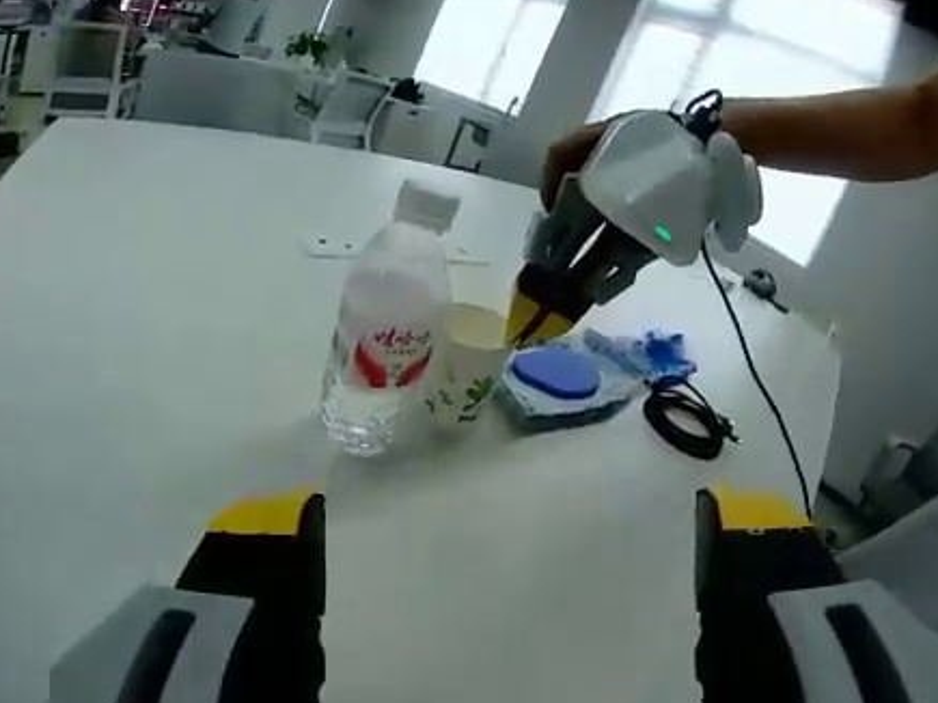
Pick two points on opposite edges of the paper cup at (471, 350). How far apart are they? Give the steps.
True size ≈ 9.5 cm
Edges: (453, 428), (482, 306)
Size in the image = √((482 − 453)² + (428 − 306)²) = 125 px
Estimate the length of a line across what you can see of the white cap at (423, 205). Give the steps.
True size ≈ 3.1 cm
Edges: (397, 197), (454, 216)
Size in the image = √((454 − 397)² + (216 − 197)²) = 60 px
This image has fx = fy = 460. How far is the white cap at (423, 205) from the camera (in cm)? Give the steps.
Distance = focal length × true size ÷ size in the image = 460 × 3.1 ÷ 60 = 23.8 cm
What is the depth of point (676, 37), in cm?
253.8
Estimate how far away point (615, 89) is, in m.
2.88
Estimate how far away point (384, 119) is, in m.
3.17
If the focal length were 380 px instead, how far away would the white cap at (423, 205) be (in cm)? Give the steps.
Distance = focal length × true size ÷ size in the image = 380 × 3.1 ÷ 60 = 19.6 cm
